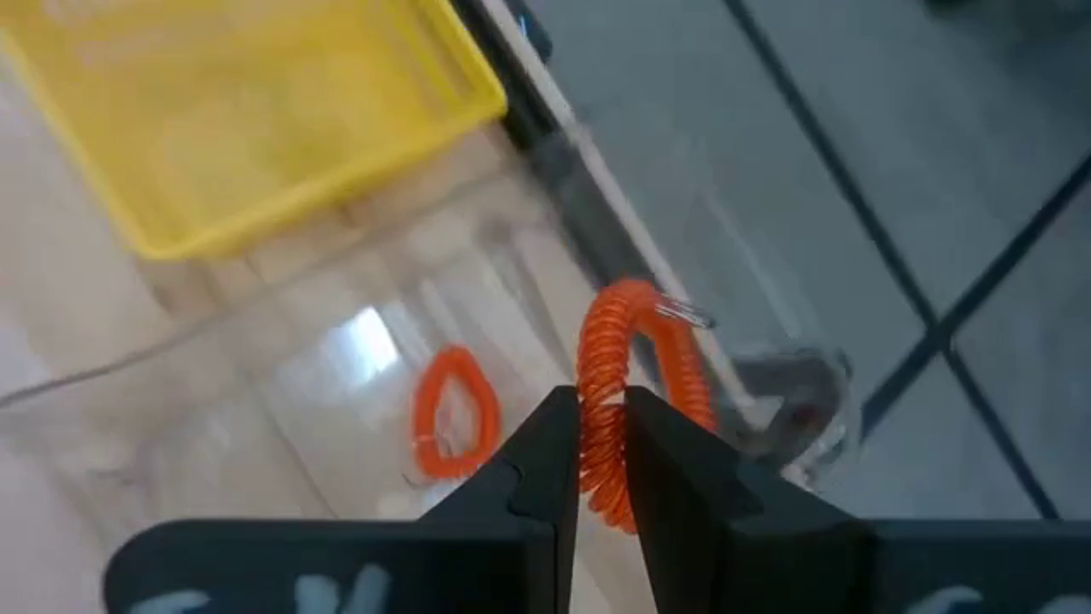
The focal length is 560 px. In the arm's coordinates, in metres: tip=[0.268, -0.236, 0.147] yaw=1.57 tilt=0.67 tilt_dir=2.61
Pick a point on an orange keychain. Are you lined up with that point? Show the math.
Orange keychain: pixel (452, 364)
Where the gripper would land if it went straight down: (442, 413)
Offset right in the picture ≈ 0.004 m
Offset up in the picture ≈ 0.023 m
Picture right, in the arm's axes = (cos(yaw), sin(yaw)) = (cos(1.57), sin(1.57)) = (0.001, 1.000)
Picture up, in the arm's axes = (-sin(yaw), cos(yaw)) = (-1.000, 0.001)
Move = offset right × picture right + offset up × picture up = 0.004 × (0.001, 1.000) + 0.023 × (-1.000, 0.001) = (-0.023, 0.004) m
New position = tip + move = (0.268, -0.236) + (-0.023, 0.004) = (0.245, -0.232) m
Length of the move = √((-0.023)² + 0.004²) = 0.023 m
Lined up (within 0.02 m)? 0.023 ≥ 0.02, so no
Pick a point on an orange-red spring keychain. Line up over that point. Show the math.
Orange-red spring keychain: pixel (631, 307)
Where the gripper would land if it went straight down: (442, 413)
Offset right in the picture ≈ 0.014 m
Offset up in the picture ≈ 0.023 m
Picture right, in the arm's axes = (cos(yaw), sin(yaw)) = (cos(1.57), sin(1.57)) = (0.001, 1.000)
Picture up, in the arm's axes = (-sin(yaw), cos(yaw)) = (-1.000, 0.001)
Move = offset right × picture right + offset up × picture up = 0.014 × (0.001, 1.000) + 0.023 × (-1.000, 0.001) = (-0.023, 0.014) m
New position = tip + move = (0.268, -0.236) + (-0.023, 0.014) = (0.245, -0.222) m
Length of the move = √((-0.023)² + 0.014²) = 0.027 m
Lined up before the move (within 0.02 m)? 0.027 ≥ 0.02, so no
